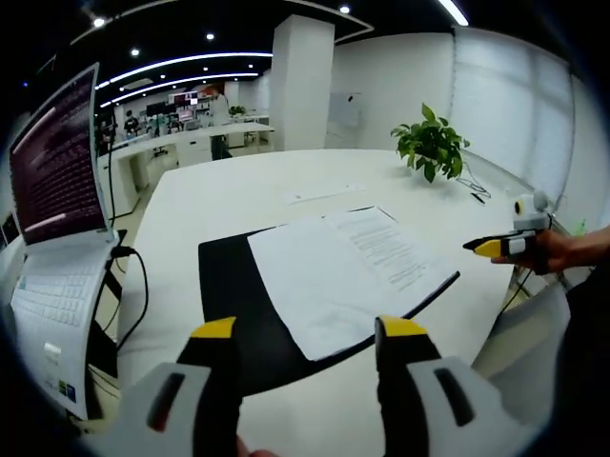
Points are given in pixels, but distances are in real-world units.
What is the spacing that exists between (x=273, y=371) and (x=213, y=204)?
0.487 m

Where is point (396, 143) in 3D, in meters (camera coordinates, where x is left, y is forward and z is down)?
(-1.315, 2.557, -1.255)

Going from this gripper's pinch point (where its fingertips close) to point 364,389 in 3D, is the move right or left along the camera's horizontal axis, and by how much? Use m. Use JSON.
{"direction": "right", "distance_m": 0.068}

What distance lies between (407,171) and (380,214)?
635 mm

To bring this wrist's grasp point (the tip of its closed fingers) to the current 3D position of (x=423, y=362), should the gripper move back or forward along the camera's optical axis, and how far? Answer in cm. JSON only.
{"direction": "back", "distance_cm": 6.1}

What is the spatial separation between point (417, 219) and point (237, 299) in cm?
52.9

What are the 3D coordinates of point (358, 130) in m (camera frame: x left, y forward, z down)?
(-0.888, 3.104, -1.689)

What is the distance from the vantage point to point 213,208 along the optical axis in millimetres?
528

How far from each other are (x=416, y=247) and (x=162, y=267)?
553 millimetres

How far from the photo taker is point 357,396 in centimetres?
17.6

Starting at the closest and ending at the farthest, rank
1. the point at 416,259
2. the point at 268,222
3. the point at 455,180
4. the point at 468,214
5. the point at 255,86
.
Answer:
the point at 416,259 → the point at 268,222 → the point at 468,214 → the point at 455,180 → the point at 255,86

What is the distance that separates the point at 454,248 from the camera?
428 mm

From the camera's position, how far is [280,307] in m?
0.285

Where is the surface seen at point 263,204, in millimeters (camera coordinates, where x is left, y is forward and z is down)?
(124, 556, -69)

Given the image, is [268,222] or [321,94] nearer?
[268,222]

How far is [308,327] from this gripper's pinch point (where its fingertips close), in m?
0.165

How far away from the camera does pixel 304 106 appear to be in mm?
2553

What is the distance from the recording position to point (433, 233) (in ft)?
1.584

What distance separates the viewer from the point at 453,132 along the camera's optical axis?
700 millimetres

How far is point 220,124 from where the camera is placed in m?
2.660

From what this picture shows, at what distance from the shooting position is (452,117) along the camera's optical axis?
1.700 meters

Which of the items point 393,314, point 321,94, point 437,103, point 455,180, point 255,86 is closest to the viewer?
point 393,314

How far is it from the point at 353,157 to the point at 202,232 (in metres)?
0.940

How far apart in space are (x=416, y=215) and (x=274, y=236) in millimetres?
437

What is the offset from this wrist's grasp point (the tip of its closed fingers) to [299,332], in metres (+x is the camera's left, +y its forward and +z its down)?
(0.014, 0.136, 0.085)

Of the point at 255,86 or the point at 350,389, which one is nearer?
the point at 350,389
